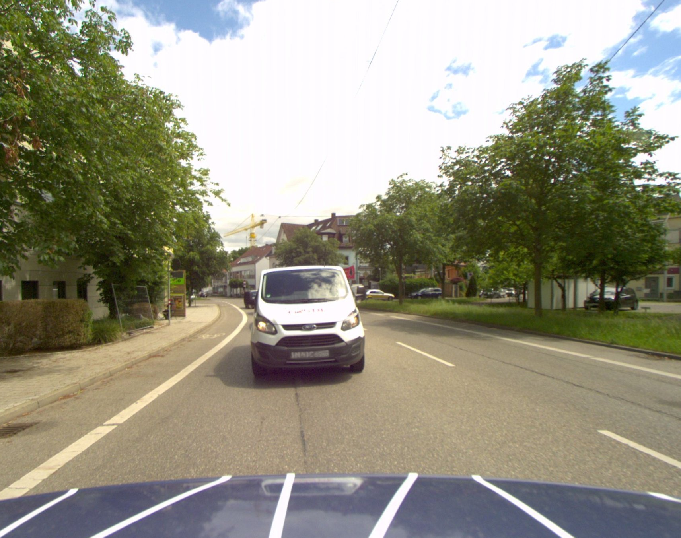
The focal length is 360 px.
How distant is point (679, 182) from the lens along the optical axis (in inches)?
479

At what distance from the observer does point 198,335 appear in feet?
44.7

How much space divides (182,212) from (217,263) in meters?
23.6

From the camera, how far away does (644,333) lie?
1054 cm

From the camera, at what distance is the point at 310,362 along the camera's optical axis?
16.7 ft

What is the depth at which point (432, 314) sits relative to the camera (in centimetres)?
1934

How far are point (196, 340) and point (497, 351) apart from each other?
9.65 m

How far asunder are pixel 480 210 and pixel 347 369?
380 inches

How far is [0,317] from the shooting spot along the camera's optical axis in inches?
304

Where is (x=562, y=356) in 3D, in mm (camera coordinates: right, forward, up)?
(4995, 9015, -2052)

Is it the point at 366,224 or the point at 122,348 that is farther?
the point at 366,224

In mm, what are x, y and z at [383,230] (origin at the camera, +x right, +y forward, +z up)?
(2577, 24739, 2468)

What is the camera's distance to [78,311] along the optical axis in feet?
29.9

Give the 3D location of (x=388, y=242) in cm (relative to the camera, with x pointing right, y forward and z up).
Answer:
(296, 2518, 174)

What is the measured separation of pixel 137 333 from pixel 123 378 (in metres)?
8.18

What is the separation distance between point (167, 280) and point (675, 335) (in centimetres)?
1899

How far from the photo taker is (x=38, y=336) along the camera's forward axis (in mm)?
8338

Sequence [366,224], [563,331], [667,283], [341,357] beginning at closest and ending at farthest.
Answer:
[341,357] → [563,331] → [366,224] → [667,283]

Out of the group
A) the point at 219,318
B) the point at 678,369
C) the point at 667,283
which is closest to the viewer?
the point at 678,369

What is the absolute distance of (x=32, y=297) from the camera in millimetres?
10713

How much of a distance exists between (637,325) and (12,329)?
16.8 m

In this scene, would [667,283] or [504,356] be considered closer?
[504,356]
